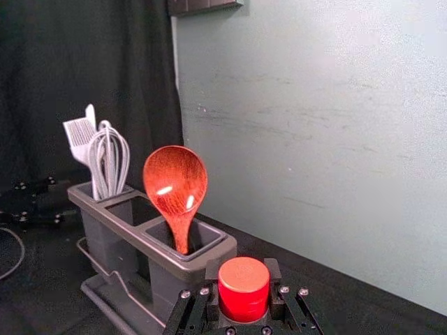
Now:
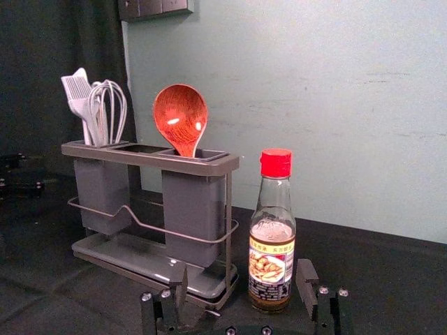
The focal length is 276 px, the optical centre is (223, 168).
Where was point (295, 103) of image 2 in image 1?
[355, 115]
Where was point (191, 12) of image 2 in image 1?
[240, 5]
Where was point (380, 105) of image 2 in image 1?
out of view
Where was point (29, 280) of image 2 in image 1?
[38, 320]
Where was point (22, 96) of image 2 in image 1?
[75, 100]
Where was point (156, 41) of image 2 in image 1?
[204, 38]
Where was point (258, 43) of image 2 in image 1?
[314, 41]
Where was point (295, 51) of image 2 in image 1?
[359, 52]
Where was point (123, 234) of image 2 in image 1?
[133, 275]
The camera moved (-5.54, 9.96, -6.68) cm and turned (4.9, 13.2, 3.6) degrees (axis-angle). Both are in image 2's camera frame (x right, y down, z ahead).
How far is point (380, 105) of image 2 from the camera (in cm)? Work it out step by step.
Same point in image 1: out of view, so can't triangulate
Depth by eye ~ 68.2 cm
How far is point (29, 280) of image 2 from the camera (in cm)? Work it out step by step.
Same point in image 1: (38, 320)
Lens distortion: small
With the camera's turn undone = (38, 320) rotated by (-4.9, -13.2, -3.6) degrees = (-76, 409)
Disparity in y = 409 - 280 = 129 px
Pixels from centre = 409 - 168 = 241 px
Depth = (focal length * move down - pixels from centre * move ahead) / disparity = (276 * 9.96 - 241 * (-6.68)) / 129 = (2748.96 - (-1609.88)) / 129 = 4358.84 / 129 = 33.8 cm
